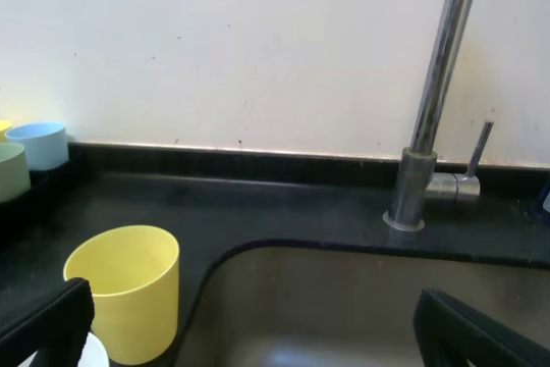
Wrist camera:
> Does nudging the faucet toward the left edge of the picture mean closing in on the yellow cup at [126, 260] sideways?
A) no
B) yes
B) yes
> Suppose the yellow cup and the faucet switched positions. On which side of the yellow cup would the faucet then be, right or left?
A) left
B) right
A) left
